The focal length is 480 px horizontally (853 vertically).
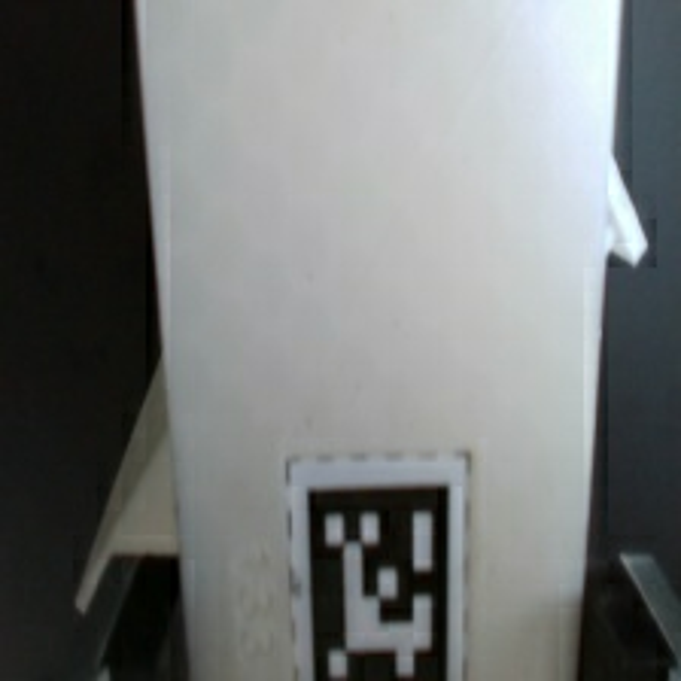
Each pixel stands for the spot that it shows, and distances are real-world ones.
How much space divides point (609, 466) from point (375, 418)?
256mm

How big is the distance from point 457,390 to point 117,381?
21.7 cm

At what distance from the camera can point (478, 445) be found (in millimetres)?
67

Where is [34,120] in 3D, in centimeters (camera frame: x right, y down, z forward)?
(-13.8, -5.4, 21.5)

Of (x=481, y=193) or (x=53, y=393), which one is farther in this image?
(x=53, y=393)

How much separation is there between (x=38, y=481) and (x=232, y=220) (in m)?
0.238

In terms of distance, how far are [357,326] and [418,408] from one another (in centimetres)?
1.1

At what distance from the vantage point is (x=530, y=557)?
7.0 centimetres

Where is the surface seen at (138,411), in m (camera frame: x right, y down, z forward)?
(-0.105, 0.022, 0.244)

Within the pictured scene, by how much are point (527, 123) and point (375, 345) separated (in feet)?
0.083

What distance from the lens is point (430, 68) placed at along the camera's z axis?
0.060m

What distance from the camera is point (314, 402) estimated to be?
6.6 cm

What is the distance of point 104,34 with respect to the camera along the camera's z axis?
210mm

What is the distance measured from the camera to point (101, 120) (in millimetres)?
217

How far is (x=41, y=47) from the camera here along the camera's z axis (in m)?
0.209

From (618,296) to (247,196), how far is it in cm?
24.8

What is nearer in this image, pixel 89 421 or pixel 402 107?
pixel 402 107

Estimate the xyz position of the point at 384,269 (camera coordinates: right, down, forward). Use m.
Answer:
(0.005, -0.005, 0.064)

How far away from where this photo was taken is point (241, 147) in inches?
2.44

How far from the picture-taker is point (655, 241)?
0.820ft

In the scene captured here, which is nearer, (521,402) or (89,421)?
(521,402)
